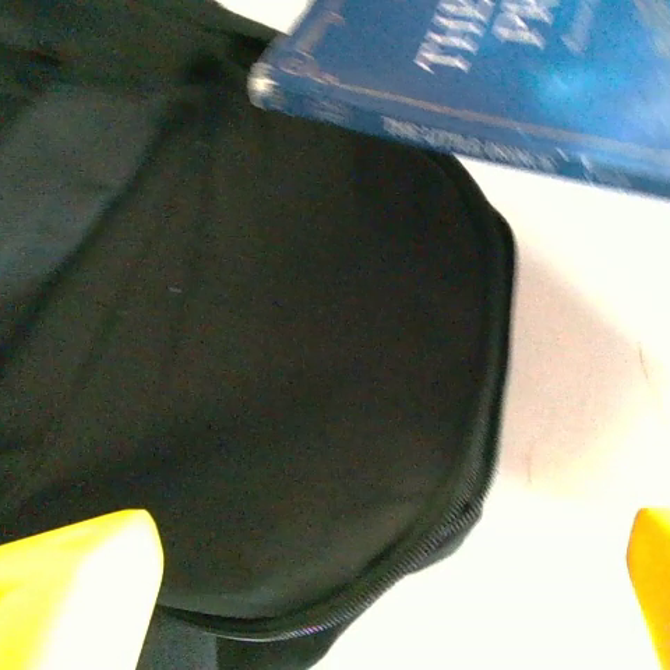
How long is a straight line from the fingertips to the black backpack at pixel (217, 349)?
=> Something like 6.6 inches.
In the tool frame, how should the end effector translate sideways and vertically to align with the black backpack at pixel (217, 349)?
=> It's 3.0 inches to the left and 1.5 inches down.
